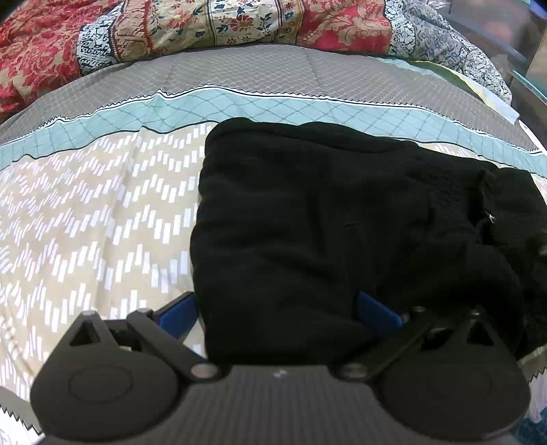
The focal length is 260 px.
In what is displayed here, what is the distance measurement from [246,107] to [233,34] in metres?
0.241

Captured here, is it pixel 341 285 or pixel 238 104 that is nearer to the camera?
pixel 341 285

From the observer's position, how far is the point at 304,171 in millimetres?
141

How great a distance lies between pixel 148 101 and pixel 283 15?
0.291m

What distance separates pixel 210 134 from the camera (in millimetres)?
161

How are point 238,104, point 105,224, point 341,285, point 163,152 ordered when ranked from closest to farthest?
point 341,285 → point 105,224 → point 163,152 → point 238,104

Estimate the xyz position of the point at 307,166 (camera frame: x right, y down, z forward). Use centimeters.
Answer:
(1.7, -3.9, 14.2)

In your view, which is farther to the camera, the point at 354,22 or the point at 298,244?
the point at 354,22

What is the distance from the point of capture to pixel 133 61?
0.322m

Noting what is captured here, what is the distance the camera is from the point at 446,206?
149 millimetres

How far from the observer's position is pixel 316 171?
0.463ft

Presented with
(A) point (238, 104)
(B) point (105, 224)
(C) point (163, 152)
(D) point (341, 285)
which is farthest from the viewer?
(A) point (238, 104)

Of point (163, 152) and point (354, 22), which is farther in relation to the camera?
point (354, 22)

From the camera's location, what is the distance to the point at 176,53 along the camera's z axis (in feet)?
1.105

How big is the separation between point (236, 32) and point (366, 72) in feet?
0.797

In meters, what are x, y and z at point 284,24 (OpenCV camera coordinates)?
(0.011, -0.378, 0.344)

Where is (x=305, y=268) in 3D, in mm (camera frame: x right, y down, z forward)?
(12, 17, 118)

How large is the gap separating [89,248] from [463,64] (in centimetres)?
83.1

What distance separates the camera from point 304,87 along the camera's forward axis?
0.296 m

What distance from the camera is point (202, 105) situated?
9.60 inches

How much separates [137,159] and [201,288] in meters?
0.148

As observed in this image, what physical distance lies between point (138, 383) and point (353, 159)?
155mm

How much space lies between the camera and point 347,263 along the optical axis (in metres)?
0.125
